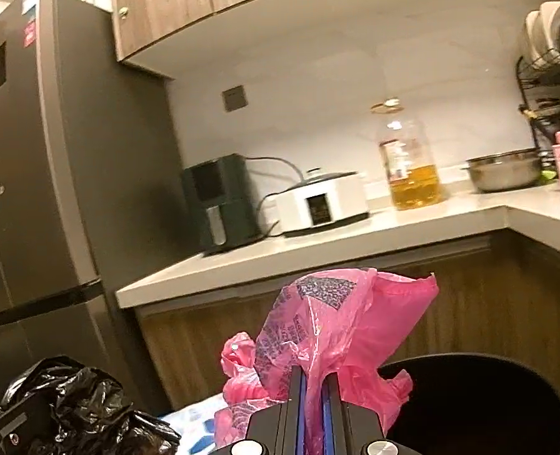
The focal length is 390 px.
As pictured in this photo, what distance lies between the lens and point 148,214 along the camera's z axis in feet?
3.916

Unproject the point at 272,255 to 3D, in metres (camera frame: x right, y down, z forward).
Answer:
(-0.017, 0.062, 0.832)

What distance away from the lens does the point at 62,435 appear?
15.0 centimetres

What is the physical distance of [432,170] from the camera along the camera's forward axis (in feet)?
3.443

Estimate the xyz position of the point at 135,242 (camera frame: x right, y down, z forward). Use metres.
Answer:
(-0.438, 0.034, 1.097)

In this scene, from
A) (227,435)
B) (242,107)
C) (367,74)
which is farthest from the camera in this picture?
(242,107)

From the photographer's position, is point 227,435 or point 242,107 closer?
point 227,435

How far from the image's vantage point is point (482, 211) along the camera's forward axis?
69.2 centimetres

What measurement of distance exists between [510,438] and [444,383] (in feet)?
0.298

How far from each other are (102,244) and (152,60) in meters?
0.689

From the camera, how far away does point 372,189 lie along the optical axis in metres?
1.294

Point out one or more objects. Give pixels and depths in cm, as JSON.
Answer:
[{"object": "black bag", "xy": [80, 424], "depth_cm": 15.6}, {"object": "dark round bin", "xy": [480, 417], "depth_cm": 30.2}, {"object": "crumpled pink plastic bag", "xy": [342, 317], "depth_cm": 12.5}]

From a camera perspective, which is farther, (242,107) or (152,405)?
(242,107)

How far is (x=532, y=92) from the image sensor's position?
1.075 meters

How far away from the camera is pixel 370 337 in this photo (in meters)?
0.128

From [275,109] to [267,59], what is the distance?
0.677 ft

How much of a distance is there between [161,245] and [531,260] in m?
1.064

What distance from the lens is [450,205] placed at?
0.860 metres
